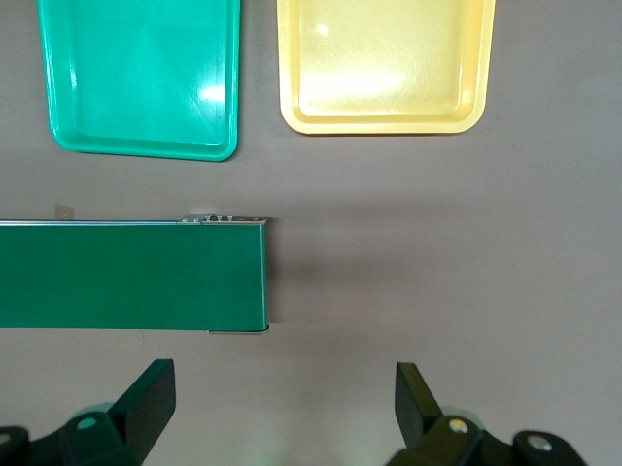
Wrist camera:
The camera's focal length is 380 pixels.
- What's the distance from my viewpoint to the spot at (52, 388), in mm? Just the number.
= 631
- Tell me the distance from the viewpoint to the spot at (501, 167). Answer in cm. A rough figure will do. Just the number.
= 53
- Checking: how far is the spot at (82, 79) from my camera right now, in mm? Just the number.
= 508
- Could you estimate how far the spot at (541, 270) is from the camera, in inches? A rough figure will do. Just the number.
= 22
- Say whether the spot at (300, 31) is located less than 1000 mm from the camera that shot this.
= Yes
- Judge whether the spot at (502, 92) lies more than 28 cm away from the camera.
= Yes
